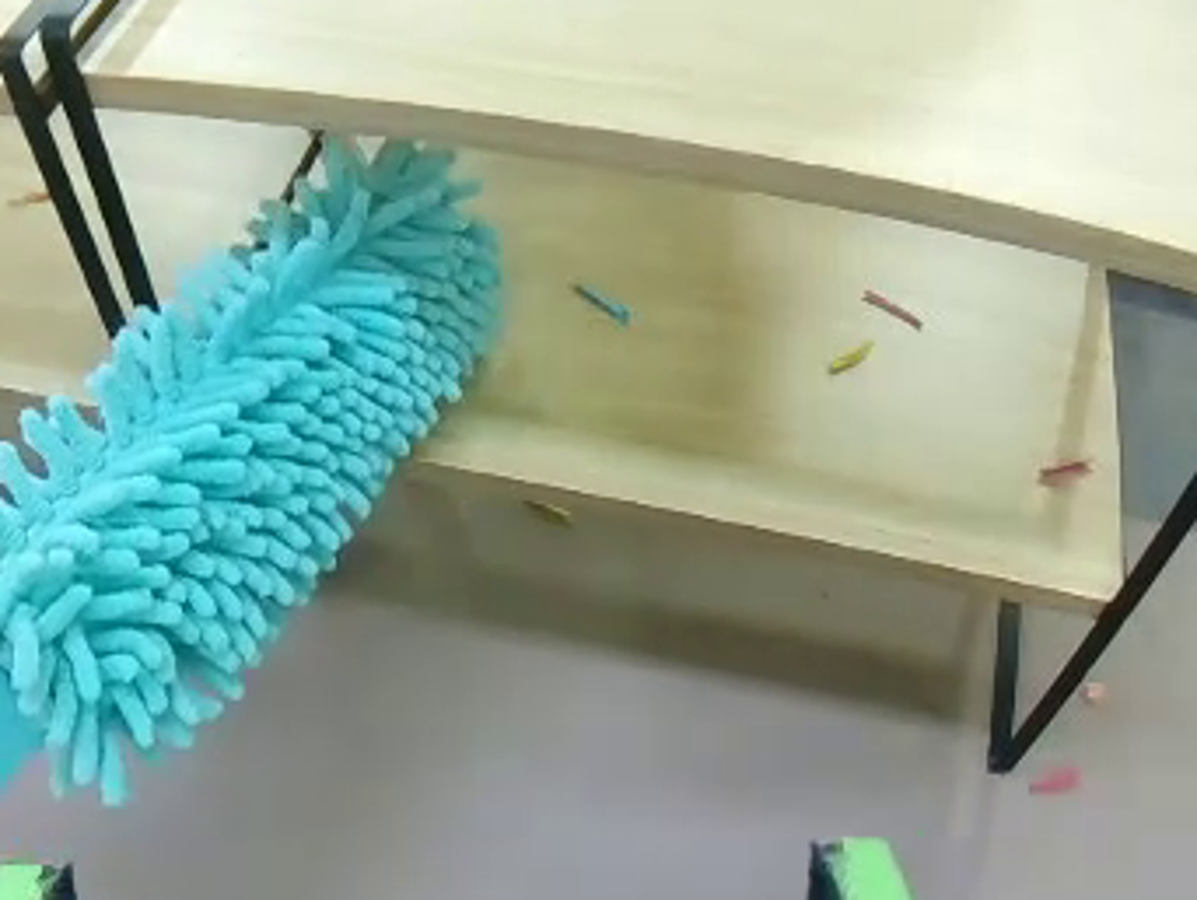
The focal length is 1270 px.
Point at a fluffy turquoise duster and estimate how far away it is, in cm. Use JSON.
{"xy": [127, 572], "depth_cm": 35.5}
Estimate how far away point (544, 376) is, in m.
0.53
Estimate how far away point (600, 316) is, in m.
0.55
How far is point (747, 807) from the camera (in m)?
0.58
